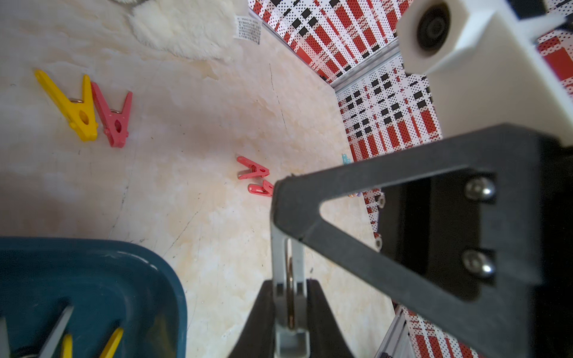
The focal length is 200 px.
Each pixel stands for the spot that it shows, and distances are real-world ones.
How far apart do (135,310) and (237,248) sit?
10.8 cm

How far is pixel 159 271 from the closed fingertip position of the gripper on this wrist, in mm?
88

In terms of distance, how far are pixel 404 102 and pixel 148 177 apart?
0.72 metres

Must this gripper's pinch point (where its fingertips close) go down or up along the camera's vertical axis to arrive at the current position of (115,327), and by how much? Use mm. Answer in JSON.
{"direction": "down", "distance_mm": 52}

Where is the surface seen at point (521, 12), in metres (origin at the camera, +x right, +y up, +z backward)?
(0.087, 0.057, -0.075)

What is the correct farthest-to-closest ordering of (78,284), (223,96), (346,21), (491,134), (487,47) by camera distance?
(346,21) → (223,96) → (78,284) → (487,47) → (491,134)

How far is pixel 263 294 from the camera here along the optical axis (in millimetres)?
83

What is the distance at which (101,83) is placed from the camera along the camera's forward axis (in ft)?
0.61

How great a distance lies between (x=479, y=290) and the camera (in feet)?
0.18

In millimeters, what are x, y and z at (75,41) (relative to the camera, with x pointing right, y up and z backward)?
(-193, 114, -181)

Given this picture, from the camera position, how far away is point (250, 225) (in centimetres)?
27.1

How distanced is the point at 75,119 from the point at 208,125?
0.13m

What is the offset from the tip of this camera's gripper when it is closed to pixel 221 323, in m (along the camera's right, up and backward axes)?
(-0.070, -0.091, -0.112)

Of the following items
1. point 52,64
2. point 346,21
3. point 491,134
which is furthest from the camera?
point 346,21

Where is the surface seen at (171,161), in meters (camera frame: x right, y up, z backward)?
(-0.127, 0.016, -0.216)

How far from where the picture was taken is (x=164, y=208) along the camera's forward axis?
0.650ft

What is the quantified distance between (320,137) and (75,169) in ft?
1.48

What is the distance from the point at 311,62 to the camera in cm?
66.7

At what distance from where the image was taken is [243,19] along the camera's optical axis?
0.788 feet

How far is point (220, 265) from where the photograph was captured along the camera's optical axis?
22.4 centimetres

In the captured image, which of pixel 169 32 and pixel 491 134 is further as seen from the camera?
pixel 169 32

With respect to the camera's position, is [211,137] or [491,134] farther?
[211,137]

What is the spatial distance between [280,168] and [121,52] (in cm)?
24.1

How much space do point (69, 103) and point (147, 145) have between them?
0.194 feet

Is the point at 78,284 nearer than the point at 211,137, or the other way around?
the point at 78,284

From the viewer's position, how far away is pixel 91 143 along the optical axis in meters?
0.17

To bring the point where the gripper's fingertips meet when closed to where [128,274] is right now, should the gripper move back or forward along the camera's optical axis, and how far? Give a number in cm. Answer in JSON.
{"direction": "forward", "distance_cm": 4.9}
